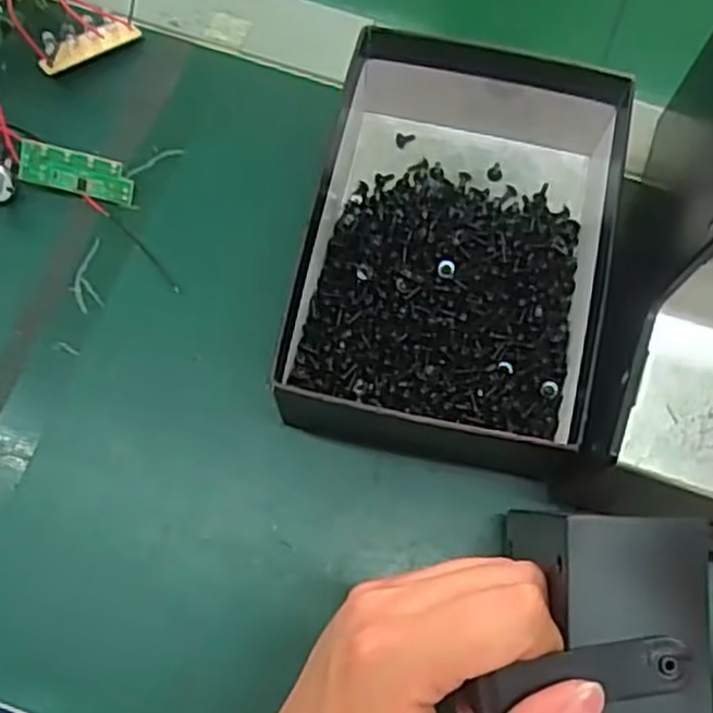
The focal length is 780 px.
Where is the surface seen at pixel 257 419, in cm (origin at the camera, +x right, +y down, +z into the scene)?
(-4.1, 2.6, 31.8)

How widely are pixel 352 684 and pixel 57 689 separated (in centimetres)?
13.9

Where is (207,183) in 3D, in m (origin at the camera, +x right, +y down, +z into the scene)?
(-0.067, -0.077, 0.355)

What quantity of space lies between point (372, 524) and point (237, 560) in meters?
0.055

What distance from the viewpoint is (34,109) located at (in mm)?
359

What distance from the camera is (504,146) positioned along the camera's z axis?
1.194 feet

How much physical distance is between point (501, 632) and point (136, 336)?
0.202 metres

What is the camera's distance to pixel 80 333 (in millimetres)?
331

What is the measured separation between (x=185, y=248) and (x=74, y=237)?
50 mm

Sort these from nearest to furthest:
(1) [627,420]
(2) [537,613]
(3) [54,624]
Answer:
(2) [537,613] < (1) [627,420] < (3) [54,624]

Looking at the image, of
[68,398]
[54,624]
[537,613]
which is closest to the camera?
[537,613]

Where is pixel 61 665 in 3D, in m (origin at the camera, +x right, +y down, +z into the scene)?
(-0.111, 0.117, 0.287)

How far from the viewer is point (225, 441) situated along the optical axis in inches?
12.45

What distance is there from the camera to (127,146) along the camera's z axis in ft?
1.175

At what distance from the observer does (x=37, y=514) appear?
0.308 meters

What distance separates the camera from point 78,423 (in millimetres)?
320

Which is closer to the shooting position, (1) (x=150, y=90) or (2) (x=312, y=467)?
(2) (x=312, y=467)

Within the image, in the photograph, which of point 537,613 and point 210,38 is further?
point 210,38

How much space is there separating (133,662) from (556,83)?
0.286m

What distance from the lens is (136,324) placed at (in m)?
0.331

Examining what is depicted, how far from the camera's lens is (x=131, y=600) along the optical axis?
0.299m

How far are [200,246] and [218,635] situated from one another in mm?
164
